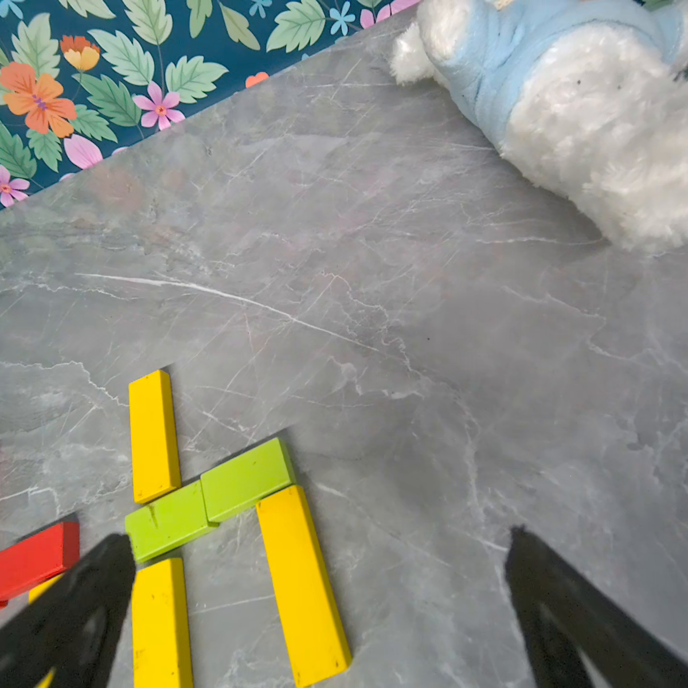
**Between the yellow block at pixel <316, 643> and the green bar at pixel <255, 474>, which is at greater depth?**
My answer is the green bar.

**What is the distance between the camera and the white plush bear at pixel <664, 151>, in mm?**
176 mm or so.

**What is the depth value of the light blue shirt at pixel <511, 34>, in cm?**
It's about 24.2 cm away.

